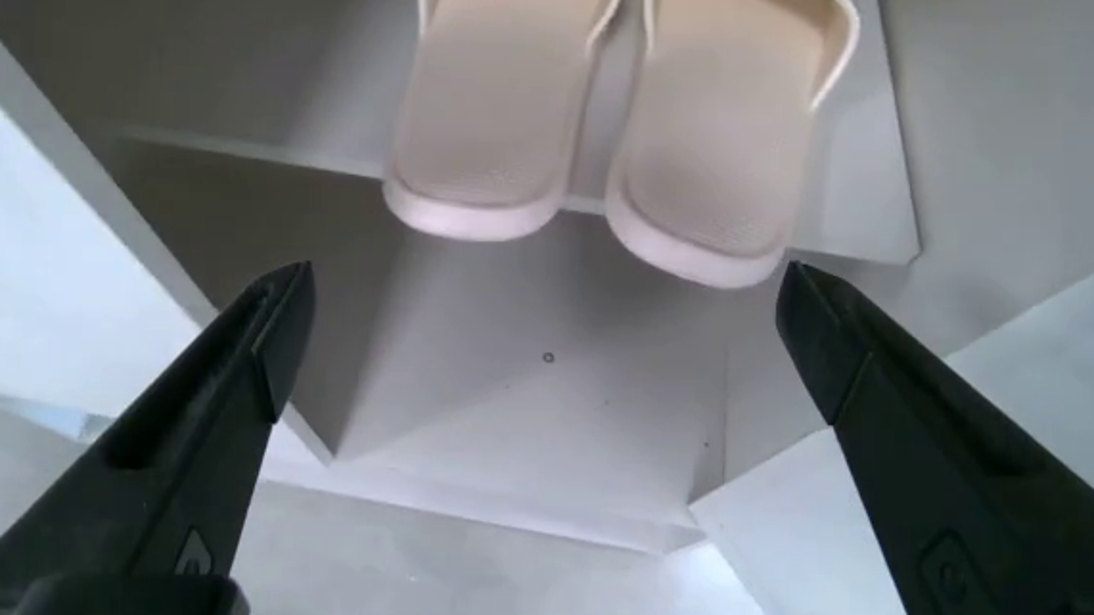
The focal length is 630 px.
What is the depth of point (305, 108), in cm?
26.9
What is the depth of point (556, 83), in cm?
25.5
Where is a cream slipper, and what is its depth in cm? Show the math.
Location: (752, 27)
Edges: (632, 104), (809, 138)
Size in pixels = √((809 - 632)² + (138 - 104)²) = 180 px
True size ≈ 7.1 cm
Depth = focal length · true size / size in pixels = 630 · 7.1 / 180 = 24.9 cm
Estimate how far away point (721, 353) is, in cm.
47.3
